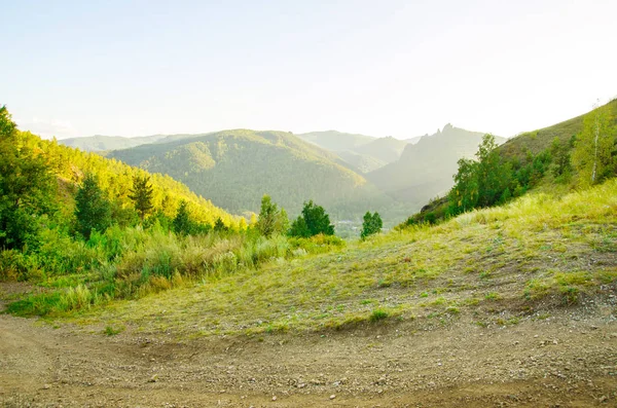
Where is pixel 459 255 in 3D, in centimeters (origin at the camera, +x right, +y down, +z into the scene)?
(372, 127, 814)

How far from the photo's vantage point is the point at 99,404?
4230mm

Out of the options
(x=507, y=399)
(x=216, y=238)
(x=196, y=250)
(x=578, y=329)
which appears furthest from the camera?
(x=216, y=238)

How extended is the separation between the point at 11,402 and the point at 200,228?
29066 mm

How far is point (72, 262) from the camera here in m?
14.4

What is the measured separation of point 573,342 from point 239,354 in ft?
15.3

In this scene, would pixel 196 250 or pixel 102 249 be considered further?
pixel 102 249

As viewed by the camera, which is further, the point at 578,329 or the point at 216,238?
the point at 216,238

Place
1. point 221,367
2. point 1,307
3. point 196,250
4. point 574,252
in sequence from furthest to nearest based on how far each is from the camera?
point 196,250 > point 1,307 > point 574,252 > point 221,367

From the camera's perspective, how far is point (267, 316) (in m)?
7.16

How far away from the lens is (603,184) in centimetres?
1509

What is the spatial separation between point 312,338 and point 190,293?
568 centimetres

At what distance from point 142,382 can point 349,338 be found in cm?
318

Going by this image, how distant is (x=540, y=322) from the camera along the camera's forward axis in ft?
14.6

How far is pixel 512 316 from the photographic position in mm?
4809

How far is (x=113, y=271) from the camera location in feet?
41.1

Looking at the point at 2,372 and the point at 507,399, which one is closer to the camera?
the point at 507,399

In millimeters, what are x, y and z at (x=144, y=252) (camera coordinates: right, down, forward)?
(-6712, 1978, 13500)

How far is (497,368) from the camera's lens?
3.63 metres

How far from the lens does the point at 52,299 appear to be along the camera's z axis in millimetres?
10125

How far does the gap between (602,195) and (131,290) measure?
15.5m

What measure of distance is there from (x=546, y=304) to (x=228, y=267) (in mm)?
10187

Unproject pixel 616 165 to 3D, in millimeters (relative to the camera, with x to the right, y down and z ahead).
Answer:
(16572, -2047, 17750)
